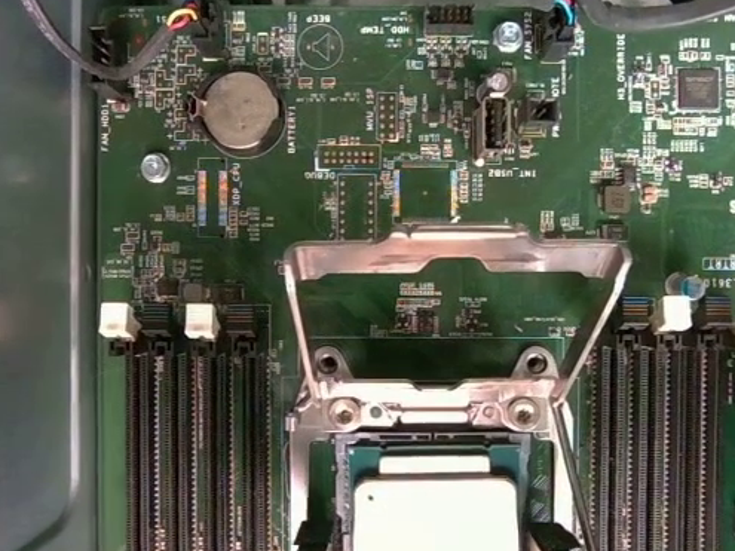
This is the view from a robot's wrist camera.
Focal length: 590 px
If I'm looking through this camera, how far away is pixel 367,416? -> 15.2 cm
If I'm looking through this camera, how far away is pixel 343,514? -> 15.3 cm
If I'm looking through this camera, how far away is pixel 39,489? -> 13.7 cm
